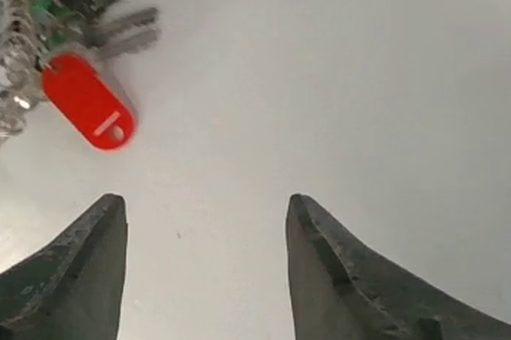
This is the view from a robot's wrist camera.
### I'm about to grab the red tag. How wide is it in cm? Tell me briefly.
From the image, the width of the red tag is estimated at 2.2 centimeters.

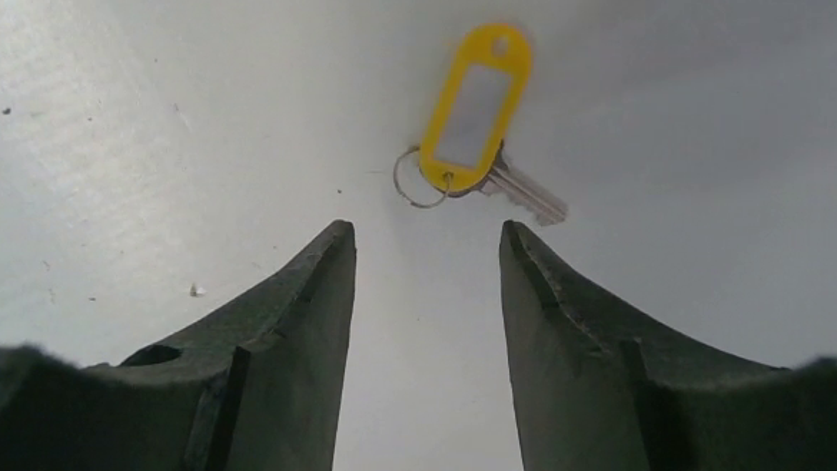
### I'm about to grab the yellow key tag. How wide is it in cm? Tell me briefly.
From the image, the width of the yellow key tag is estimated at 2.2 centimeters.

